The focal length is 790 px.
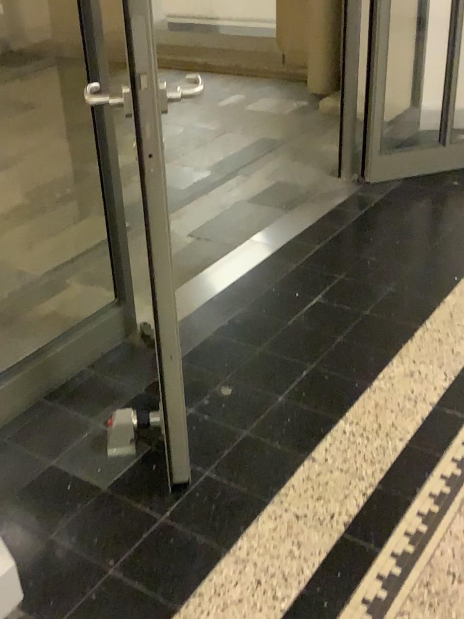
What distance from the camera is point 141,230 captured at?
173cm

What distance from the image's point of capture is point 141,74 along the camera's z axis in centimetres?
153

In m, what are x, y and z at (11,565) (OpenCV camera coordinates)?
(-0.52, 0.60, 1.85)

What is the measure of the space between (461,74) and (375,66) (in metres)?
0.99

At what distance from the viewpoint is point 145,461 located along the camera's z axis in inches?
88.1

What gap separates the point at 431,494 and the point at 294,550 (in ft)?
1.35

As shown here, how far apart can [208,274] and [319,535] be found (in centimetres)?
144

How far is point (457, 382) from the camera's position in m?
2.52

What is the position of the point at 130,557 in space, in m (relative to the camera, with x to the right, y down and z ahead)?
(-0.25, 0.61, 1.93)

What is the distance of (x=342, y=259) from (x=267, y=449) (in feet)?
4.04

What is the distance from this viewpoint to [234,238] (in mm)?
3526

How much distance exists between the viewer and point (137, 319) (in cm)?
276

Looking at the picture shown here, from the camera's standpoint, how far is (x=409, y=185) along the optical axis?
395 cm

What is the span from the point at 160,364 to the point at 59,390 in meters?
0.52

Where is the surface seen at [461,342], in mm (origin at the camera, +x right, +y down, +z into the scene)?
(770, 109, 2721)

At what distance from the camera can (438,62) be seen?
14.4ft

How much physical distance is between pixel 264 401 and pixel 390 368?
17.4 inches

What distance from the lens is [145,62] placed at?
154cm
